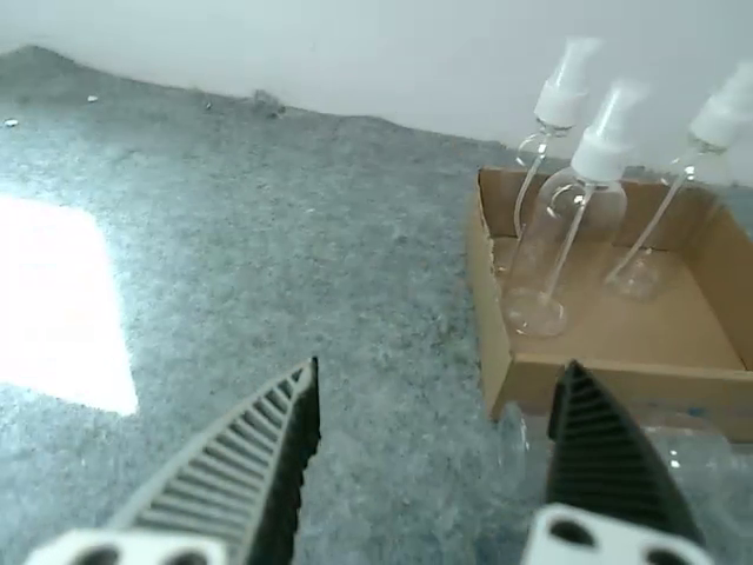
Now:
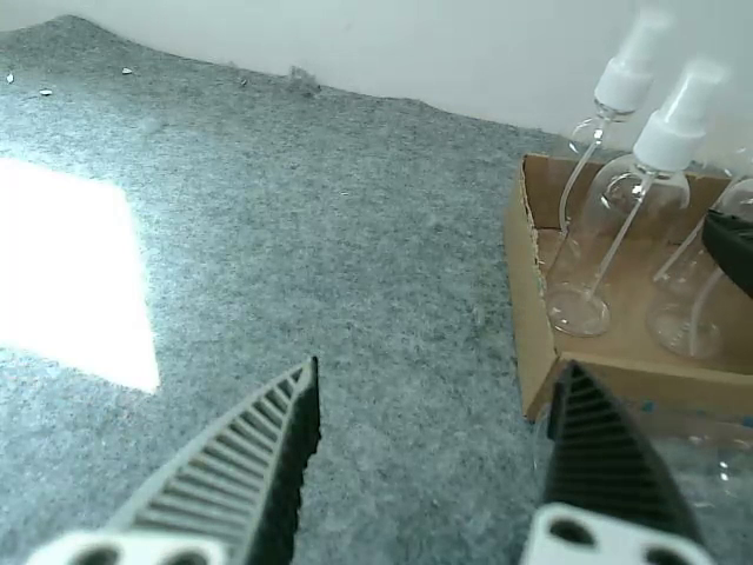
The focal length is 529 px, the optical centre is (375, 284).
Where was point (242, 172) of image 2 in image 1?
[210, 194]
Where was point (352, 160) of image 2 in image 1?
[316, 178]
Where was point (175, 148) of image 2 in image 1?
[143, 173]
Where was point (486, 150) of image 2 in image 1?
[446, 163]
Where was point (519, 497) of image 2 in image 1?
[486, 492]
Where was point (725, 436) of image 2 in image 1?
[672, 423]
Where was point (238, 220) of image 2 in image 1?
[208, 241]
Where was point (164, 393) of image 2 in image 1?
[141, 412]
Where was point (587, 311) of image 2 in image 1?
[546, 313]
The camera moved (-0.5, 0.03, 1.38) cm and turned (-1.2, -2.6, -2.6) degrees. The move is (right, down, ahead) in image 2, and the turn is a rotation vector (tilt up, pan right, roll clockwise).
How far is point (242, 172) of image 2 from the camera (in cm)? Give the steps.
Same point in image 1: (210, 194)
Lens distortion: small
Corrected for the turn = (210, 194) rotated by (1.2, 2.6, 2.6) degrees = (240, 177)
Disparity in y = 177 - 172 = 5 px, too small to triangulate
Estimated depth ~ 37.9 cm
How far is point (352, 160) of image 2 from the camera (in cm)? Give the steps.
Same point in image 1: (316, 178)
Lens distortion: small
Corrected for the turn = (316, 178) rotated by (1.2, 2.6, 2.6) degrees = (345, 165)
Disparity in x = 345 - 352 = -7 px, too small to triangulate
Estimated depth ~ 40.0 cm
